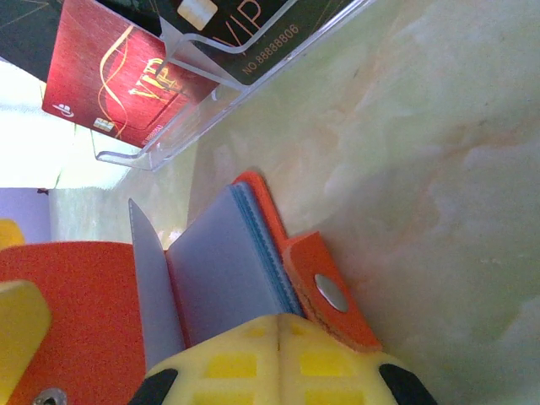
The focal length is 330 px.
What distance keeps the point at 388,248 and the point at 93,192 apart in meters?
0.31

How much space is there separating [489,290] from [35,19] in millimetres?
172

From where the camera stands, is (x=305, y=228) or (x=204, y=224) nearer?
(x=305, y=228)

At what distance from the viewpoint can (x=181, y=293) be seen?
0.453 feet

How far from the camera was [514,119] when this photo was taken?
5.8 cm

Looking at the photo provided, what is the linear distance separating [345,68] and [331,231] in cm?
4.4

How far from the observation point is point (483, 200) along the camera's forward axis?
0.203ft

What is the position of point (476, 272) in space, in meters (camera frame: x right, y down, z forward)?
(0.040, 0.013, 0.063)

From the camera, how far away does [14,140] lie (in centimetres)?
36.0

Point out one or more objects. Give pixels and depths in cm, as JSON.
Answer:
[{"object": "card holder", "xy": [215, 261], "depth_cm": 12.0}]

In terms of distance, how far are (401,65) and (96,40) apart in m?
0.10

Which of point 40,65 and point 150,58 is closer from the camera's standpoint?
point 150,58

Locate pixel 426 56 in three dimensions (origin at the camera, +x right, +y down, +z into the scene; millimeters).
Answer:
(33, -31, 70)

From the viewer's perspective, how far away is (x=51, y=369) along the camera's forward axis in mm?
92

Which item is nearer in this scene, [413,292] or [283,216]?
[413,292]

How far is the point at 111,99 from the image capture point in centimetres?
14.6

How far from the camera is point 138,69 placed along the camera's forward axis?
126 mm

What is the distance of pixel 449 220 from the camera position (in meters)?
0.07
